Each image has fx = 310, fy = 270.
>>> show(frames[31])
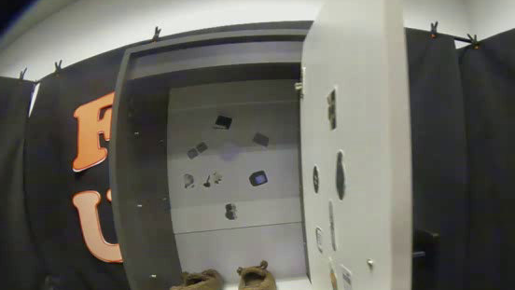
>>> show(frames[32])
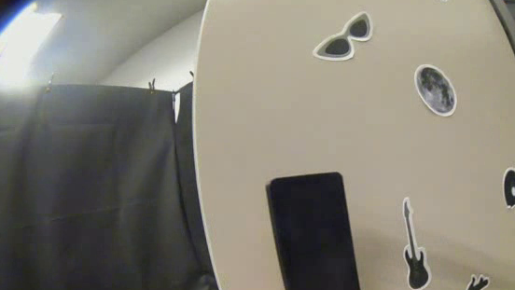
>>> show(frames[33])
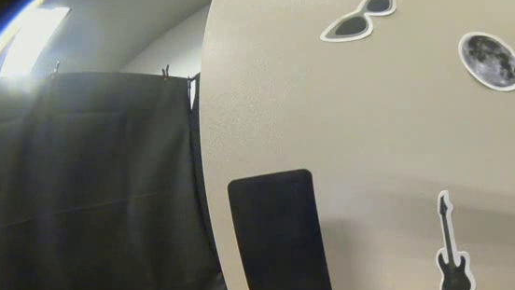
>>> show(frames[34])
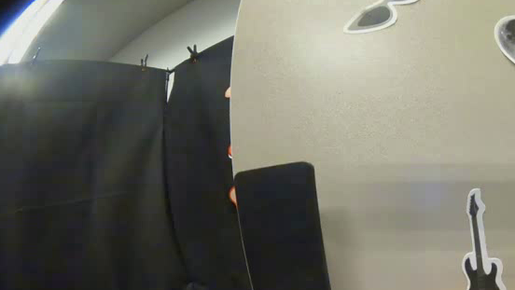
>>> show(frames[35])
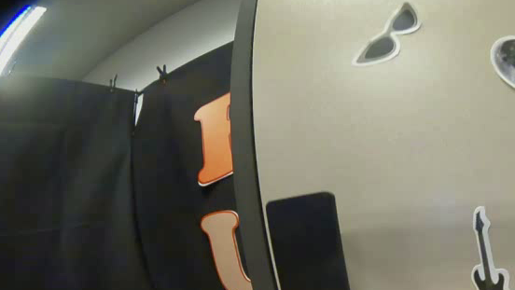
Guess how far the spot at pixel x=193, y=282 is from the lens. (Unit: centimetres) The depth is 79.3 cm.
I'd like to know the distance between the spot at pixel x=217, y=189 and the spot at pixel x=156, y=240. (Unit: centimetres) The distance is about 30.3 cm.
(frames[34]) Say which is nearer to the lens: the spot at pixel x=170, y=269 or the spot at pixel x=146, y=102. The spot at pixel x=170, y=269 is closer.
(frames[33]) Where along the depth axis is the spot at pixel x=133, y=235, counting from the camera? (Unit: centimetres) Maybe 95.4 cm.
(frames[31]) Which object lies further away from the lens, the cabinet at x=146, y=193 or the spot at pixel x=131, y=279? The cabinet at x=146, y=193.
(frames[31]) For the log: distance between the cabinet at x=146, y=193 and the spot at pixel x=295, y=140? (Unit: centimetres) roughly 40.6 cm
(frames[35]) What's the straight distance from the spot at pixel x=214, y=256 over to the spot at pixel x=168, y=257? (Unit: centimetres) I'd say 19.1 cm.
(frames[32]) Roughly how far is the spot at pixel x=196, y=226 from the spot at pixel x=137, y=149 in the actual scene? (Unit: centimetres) Best guess: 44.4 cm.
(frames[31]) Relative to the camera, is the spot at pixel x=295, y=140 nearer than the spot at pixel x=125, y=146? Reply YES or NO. NO
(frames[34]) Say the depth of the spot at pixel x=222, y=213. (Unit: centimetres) It's 87.9 cm away.
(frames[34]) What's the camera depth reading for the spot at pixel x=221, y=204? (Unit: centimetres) Looks like 88.7 cm.
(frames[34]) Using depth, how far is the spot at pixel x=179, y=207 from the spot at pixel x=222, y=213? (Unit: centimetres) About 19.4 cm.
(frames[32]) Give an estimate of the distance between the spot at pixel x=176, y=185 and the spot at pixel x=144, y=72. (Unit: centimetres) They're about 99.4 cm apart.
